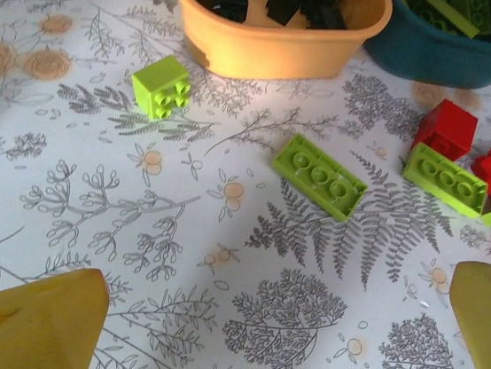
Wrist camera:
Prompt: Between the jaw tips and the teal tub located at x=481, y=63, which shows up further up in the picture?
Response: the teal tub located at x=481, y=63

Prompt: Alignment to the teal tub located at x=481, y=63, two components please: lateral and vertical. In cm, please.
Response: 17.4 centimeters right, 1.7 centimeters up

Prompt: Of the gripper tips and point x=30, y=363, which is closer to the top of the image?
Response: the gripper tips

